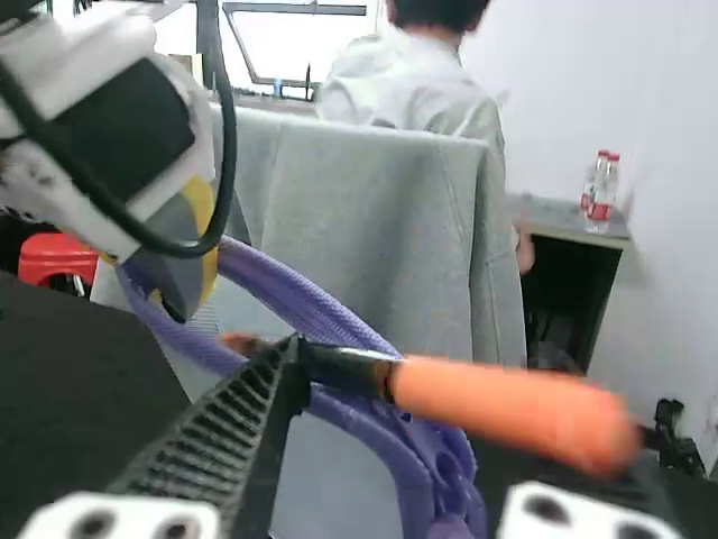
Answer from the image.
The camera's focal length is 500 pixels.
In this picture, how far from the camera is the point at (22,413)?
~34.4 cm

Determine whether the point at (75,366) or the point at (353,152) is closer to the camera.
The point at (75,366)

The point at (48,108) nearer to the lens than the point at (106,317)? True or false?
True

What is the depth value of the point at (496,468)?
~34.0 cm

So how far away from us is the point at (192,499) in this picture?
~7.7 cm

